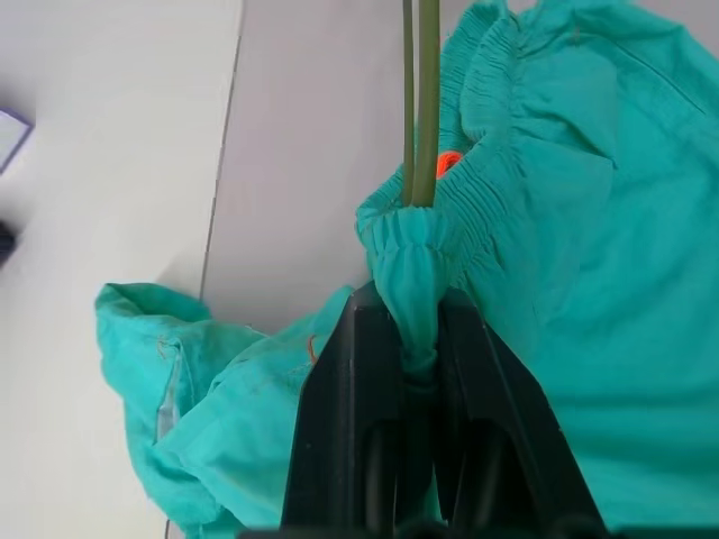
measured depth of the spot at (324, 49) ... 31.0 centimetres
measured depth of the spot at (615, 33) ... 22.2 centimetres
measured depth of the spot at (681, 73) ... 22.4 centimetres
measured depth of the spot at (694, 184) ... 21.7 centimetres
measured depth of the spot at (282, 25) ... 32.8 centimetres
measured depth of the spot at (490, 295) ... 12.4 centimetres
